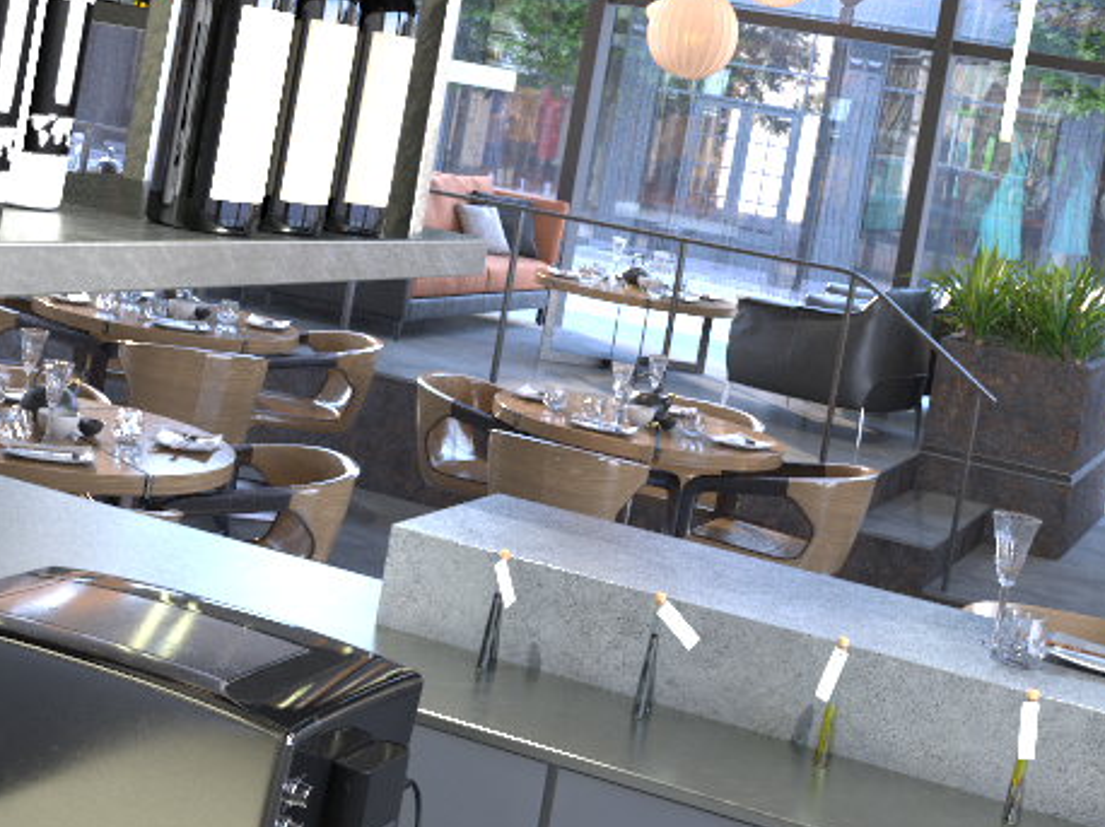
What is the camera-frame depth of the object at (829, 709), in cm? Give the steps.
Edge pixels: (839, 638), (815, 766)
True span across the view: about 20.9 cm
Span in pixels = sqrt((839 - 815)^2 + (766 - 638)^2) = 130 px
Focal length: about 2140 px
Depth = focal length * true span / span in pixels = 2140 * 20.9 / 130 = 344.0 cm
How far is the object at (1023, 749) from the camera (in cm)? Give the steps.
Edge pixels: (1035, 689), (1011, 825)
True span across the view: about 21.3 cm
Span in pixels = sqrt((1035 - 1011)^2 + (825 - 689)^2) = 138 px
Depth = focal length * true span / span in pixels = 2140 * 21.3 / 138 = 330.3 cm
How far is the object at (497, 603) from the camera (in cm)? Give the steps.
Edge pixels: (509, 551), (487, 673)
True span across the view: about 21.0 cm
Span in pixels = sqrt((509 - 487)^2 + (673 - 551)^2) = 124 px
Depth = focal length * true span / span in pixels = 2140 * 21.0 / 124 = 362.4 cm
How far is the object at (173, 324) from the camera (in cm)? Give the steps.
Edge pixels: (141, 325), (213, 325)
True span across the view: about 27.9 cm
Span in pixels = 213 - 141 = 72 px
Depth = focal length * true span / span in pixels = 2140 * 27.9 / 72 = 829.2 cm
